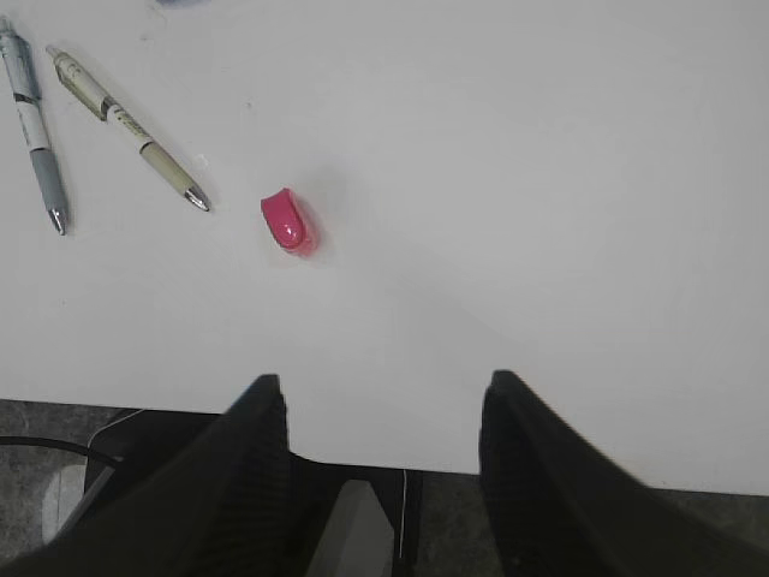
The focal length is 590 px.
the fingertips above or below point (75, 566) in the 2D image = above
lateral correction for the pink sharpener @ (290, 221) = left
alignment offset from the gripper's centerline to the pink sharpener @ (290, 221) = left: 1.9 inches, then down: 1.6 inches
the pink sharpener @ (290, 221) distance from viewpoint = 13.0 inches
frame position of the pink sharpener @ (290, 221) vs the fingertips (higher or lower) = higher
